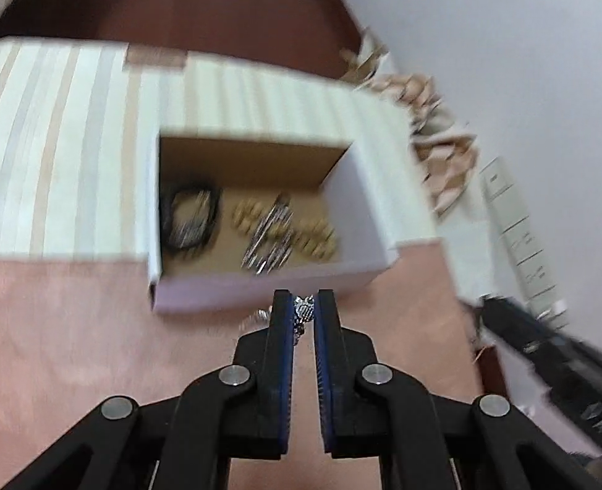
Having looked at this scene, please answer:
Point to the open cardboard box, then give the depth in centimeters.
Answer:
(360,190), 32.3 centimeters

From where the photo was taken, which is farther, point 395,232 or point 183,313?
point 395,232

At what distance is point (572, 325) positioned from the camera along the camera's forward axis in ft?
2.180

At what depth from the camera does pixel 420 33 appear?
40.57 inches

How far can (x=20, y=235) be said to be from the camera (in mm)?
249

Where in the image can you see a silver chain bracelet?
(301, 318)

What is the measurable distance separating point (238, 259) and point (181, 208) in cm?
6.7

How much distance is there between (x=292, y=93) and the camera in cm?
44.0

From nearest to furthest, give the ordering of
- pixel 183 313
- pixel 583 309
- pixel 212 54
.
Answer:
pixel 183 313 < pixel 583 309 < pixel 212 54

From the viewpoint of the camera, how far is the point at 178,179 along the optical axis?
31.6 cm

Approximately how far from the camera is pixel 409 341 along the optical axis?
34.9 cm

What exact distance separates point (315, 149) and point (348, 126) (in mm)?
146

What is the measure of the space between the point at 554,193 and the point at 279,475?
779mm

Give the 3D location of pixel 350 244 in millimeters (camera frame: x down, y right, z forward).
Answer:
(0, 45, 343)

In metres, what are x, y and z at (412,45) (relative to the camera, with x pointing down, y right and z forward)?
(-0.642, 0.369, 1.075)

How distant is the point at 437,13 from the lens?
94.6 cm

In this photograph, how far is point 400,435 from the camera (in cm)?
6.0

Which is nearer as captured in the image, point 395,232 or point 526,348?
point 526,348

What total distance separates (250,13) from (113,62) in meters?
1.115

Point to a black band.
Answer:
(190, 214)
